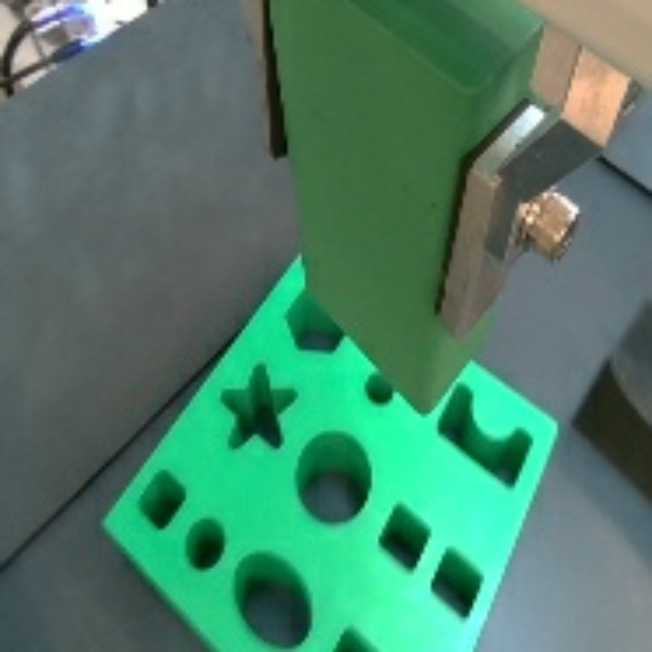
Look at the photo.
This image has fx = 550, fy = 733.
Looking at this photo, what's the depth of the green column at <362, 43> (mm)? Leave out the unit.
109
Which object lies further away from the lens, the point at <131, 348> or the point at <457, 57>?
point at <131, 348>
Need depth of the point at <320, 489> from the camera. [mm] Leave out the unit.
425
How much distance separates the camera from the point at <257, 29> (mm)? Leave out the unit.
138
which is deeper the point at <198, 443> or the point at <268, 271>
point at <268, 271>
Estimate the distance between the camera and the point at <148, 320>. [mm] Leave out the unit.
446
